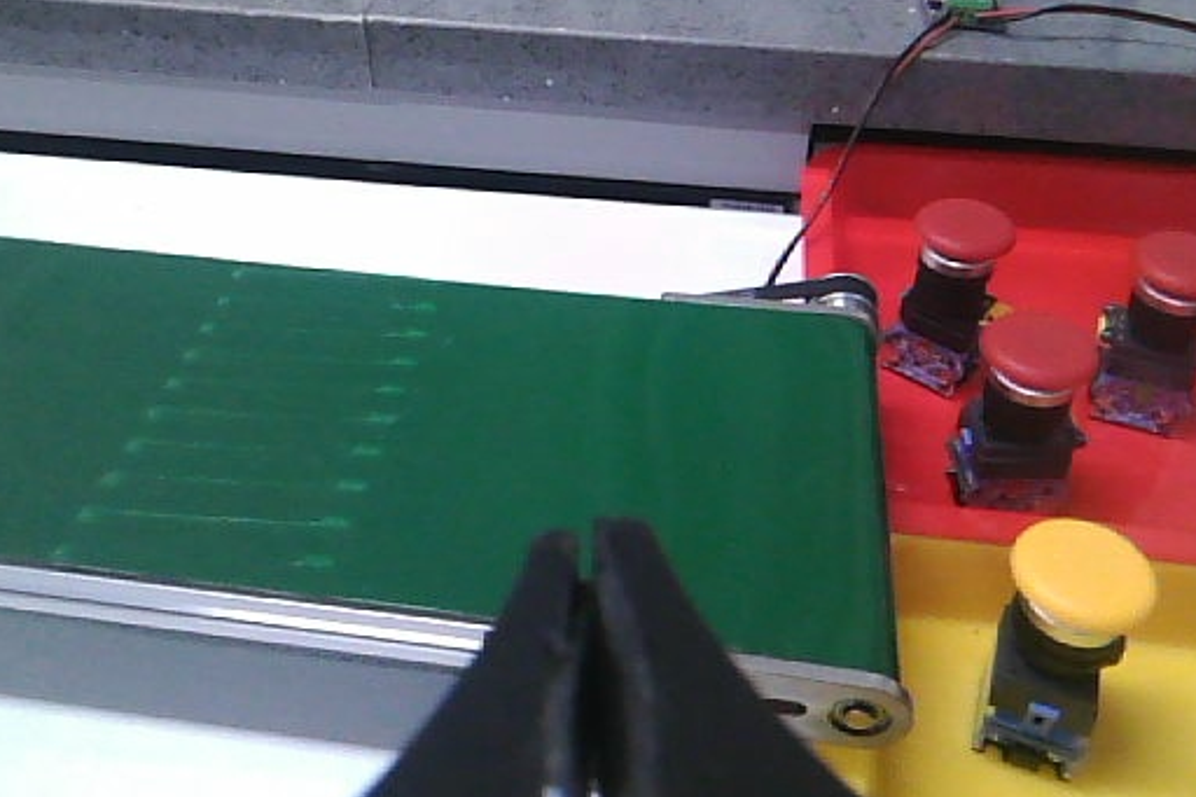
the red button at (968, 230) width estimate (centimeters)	4
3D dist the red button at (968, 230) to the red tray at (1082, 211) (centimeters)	16
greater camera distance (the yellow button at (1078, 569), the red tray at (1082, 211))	red tray
